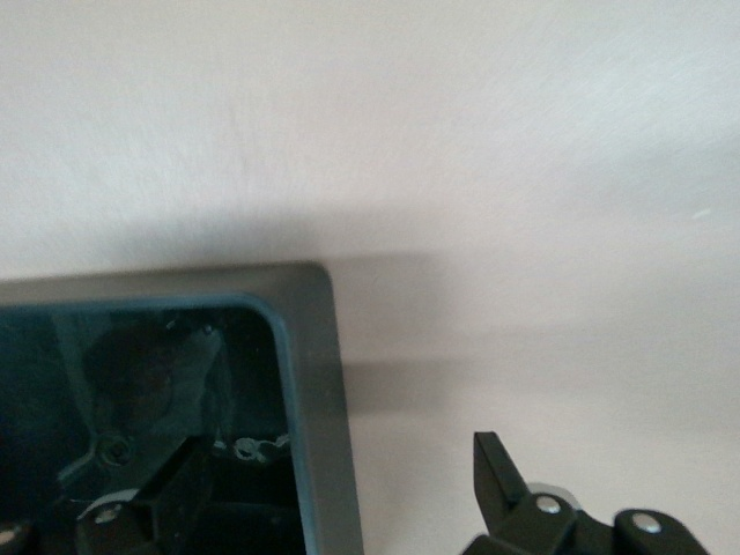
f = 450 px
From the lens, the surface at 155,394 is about 240 millimetres away.
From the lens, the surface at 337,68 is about 211 millimetres away.
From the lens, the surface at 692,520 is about 232 millimetres away.
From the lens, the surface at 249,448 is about 240 millimetres away.
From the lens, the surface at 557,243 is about 214 millimetres away.
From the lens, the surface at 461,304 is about 227 millimetres away.
